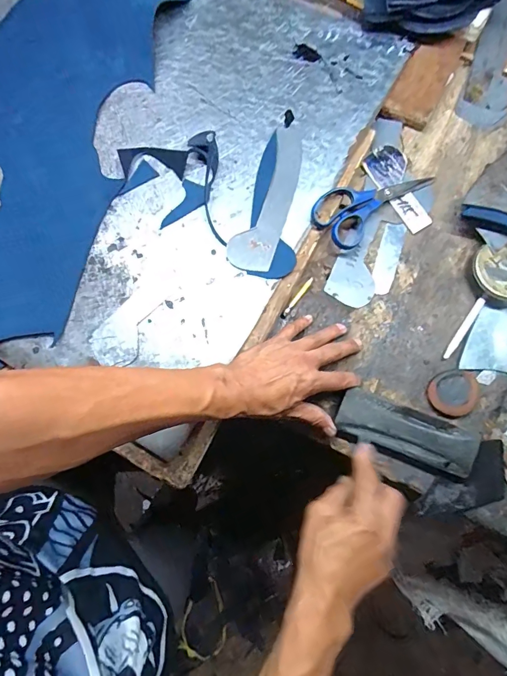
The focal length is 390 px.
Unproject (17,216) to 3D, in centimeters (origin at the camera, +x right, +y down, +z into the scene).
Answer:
(-29.9, -15.4, 50.0)

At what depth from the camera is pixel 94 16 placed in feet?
1.875

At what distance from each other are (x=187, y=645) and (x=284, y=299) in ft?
4.098

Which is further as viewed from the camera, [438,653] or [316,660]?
[438,653]

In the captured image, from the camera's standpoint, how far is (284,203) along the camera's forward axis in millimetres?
486

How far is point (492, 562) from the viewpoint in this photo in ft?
2.224

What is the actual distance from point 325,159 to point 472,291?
0.246m

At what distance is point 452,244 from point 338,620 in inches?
16.99

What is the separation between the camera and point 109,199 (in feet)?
1.680

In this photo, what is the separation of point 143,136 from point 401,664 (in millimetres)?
1500

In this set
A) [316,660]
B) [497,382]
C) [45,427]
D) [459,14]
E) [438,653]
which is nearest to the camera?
[45,427]

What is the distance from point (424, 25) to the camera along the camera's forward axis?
1.694ft

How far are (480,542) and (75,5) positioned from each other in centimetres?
108.3

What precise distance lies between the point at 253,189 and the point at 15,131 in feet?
1.110

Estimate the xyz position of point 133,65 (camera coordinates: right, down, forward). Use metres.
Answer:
(-0.166, -0.377, 0.546)

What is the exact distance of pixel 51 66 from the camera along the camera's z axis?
56.3 cm

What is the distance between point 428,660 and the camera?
1148 millimetres

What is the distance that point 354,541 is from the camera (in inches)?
13.76

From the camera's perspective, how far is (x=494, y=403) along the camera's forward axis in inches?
17.96

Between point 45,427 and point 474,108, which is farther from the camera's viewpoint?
point 474,108

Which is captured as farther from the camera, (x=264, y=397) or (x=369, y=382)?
(x=369, y=382)

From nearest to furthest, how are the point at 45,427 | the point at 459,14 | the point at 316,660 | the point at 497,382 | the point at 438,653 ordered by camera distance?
the point at 45,427
the point at 316,660
the point at 497,382
the point at 459,14
the point at 438,653

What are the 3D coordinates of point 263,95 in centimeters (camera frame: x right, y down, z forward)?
(1.3, -32.9, 53.5)
